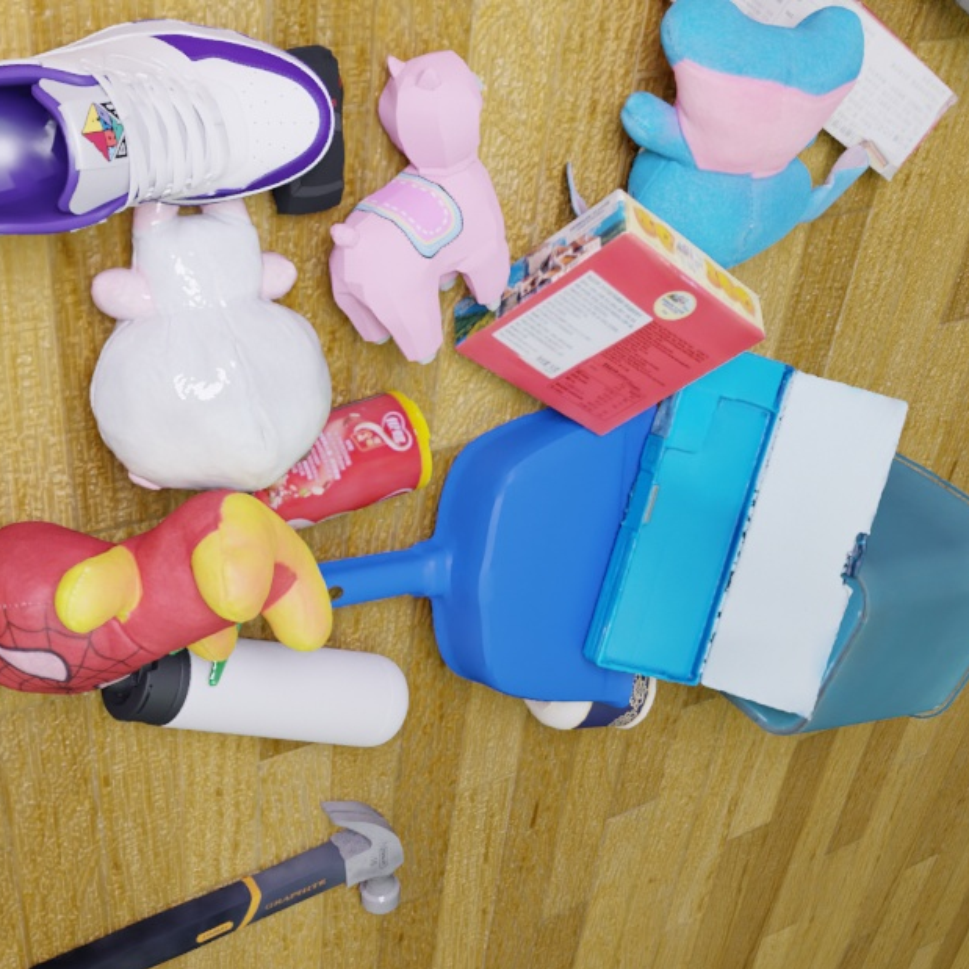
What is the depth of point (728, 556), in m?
1.010
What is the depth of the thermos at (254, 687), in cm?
98.3
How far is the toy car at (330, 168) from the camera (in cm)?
77.7
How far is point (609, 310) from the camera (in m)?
0.897
